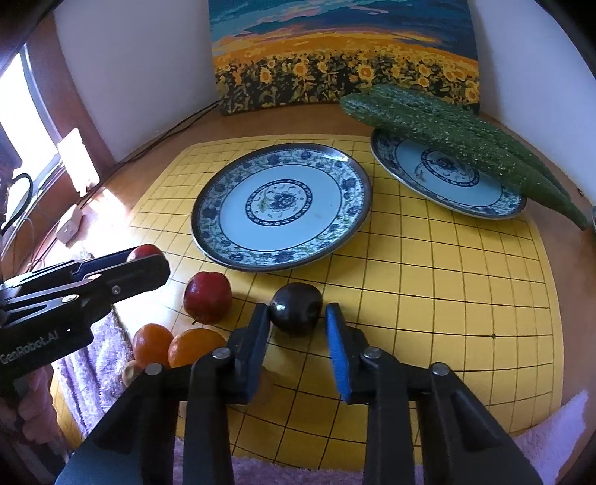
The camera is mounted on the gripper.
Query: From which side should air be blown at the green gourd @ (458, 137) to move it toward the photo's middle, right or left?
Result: Right.
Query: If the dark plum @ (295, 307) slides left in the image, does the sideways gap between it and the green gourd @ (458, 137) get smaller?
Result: No.
